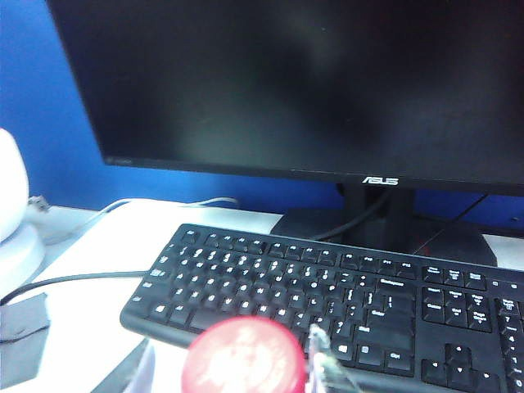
Question: Would you agree or disagree that, from the camera's view, the large black monitor @ (386, 93) is not on the gripper's left?
Answer: agree

Question: Hooking the large black monitor @ (386, 93) and towing it leftward across the picture would take it which way, away from the centre or toward the centre?
Answer: toward the centre

Question: Suppose a robot must pull the keyboard @ (415, 323), not push it, so it ends up further off-centre in the image. Which side of the keyboard @ (415, 323) should the gripper hold, right or left?
Answer: right

